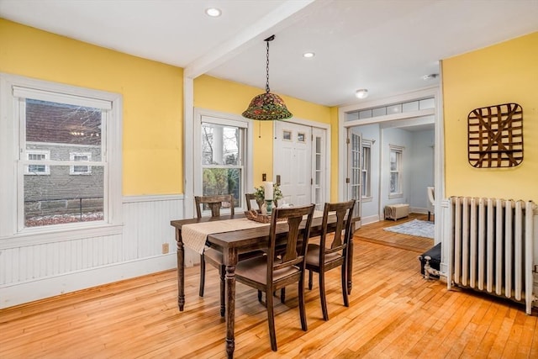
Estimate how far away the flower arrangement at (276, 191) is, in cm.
265.0
